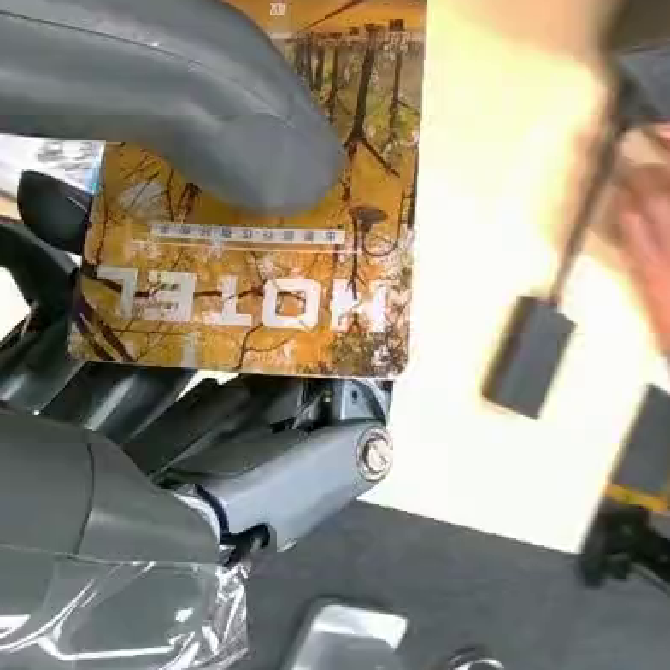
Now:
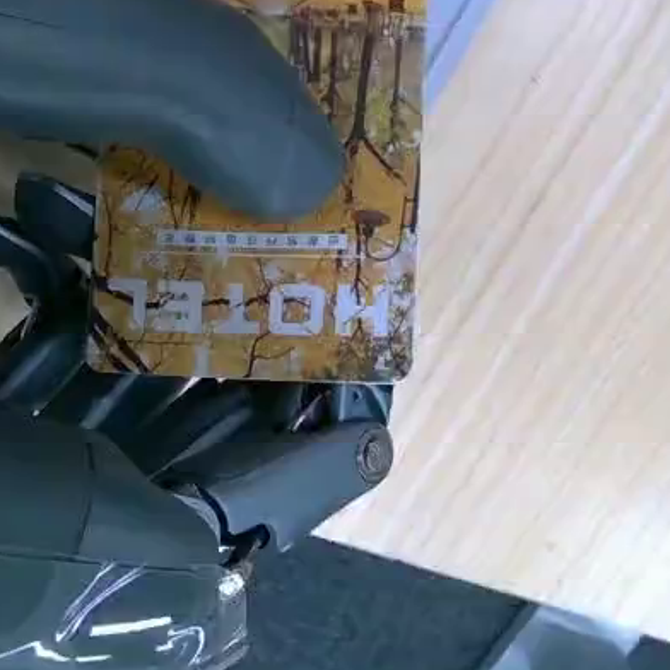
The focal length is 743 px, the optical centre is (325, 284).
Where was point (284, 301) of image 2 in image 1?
moved
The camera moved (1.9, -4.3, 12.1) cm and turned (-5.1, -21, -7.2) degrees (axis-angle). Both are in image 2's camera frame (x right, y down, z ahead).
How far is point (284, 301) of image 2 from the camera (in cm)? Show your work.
Match in image 1: it moved, so can't triangulate
Depth by eye ≈ 11.7 cm
